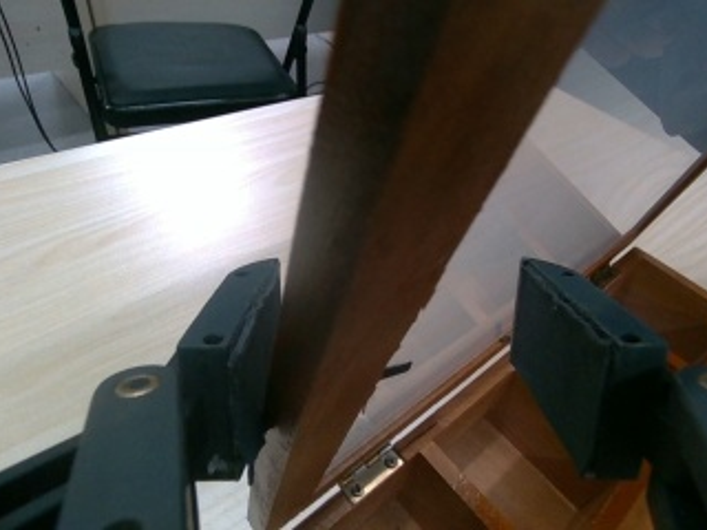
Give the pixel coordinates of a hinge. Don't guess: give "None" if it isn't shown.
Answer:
x=372, y=471
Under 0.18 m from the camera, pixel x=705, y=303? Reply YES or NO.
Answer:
NO.
